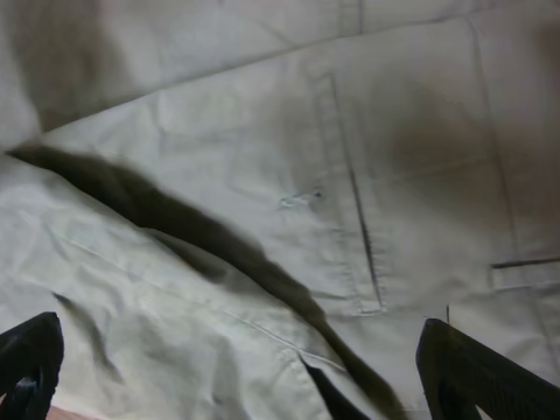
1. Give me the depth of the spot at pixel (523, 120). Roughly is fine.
From the viewpoint of this photo, the spot at pixel (523, 120) is 9 inches away.
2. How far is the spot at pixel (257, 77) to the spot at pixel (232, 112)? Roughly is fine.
distance from the spot at pixel (257, 77) to the spot at pixel (232, 112) is roughly 1 inch
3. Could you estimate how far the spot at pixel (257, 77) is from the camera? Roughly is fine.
In camera coordinates, the spot at pixel (257, 77) has a depth of 9 inches.
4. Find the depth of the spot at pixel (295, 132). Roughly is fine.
Along the camera's viewing axis, the spot at pixel (295, 132) is 9 inches out.
